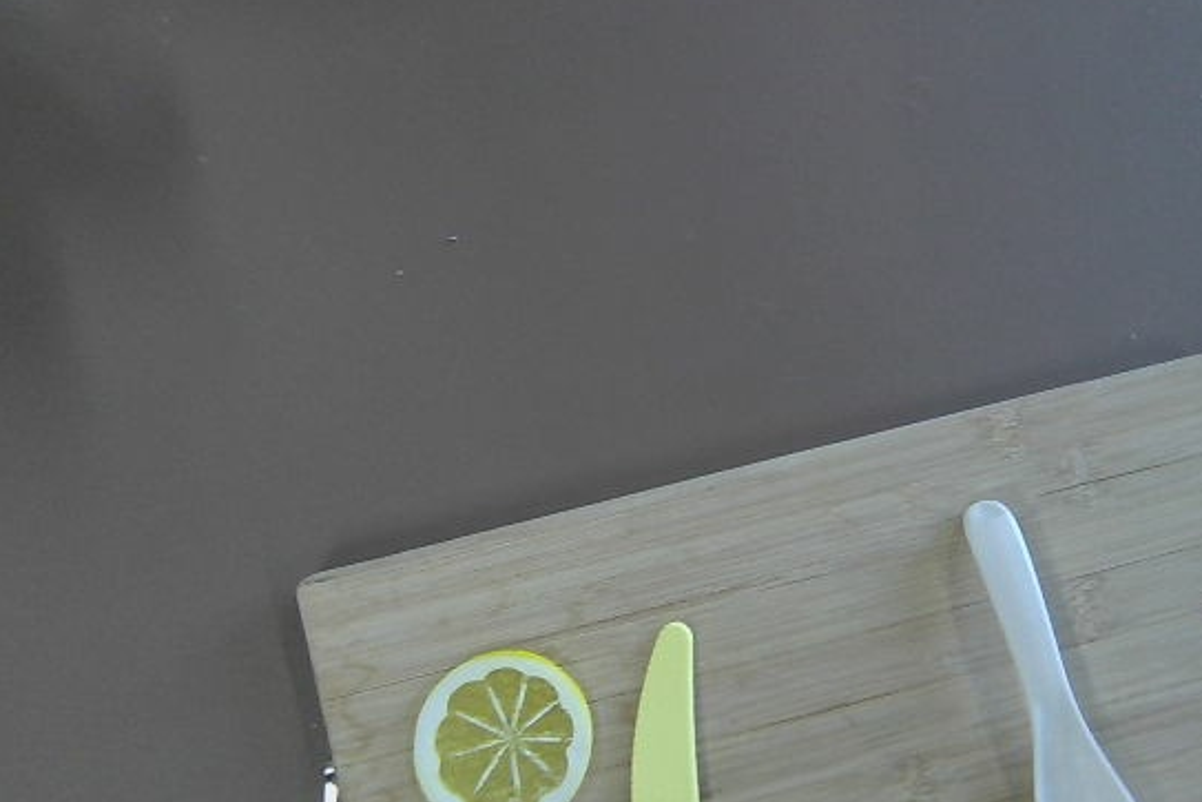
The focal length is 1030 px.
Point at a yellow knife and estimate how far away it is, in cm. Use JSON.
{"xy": [665, 743], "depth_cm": 34.2}
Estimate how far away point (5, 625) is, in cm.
34.9
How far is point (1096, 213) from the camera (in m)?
0.384
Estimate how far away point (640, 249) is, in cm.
37.2
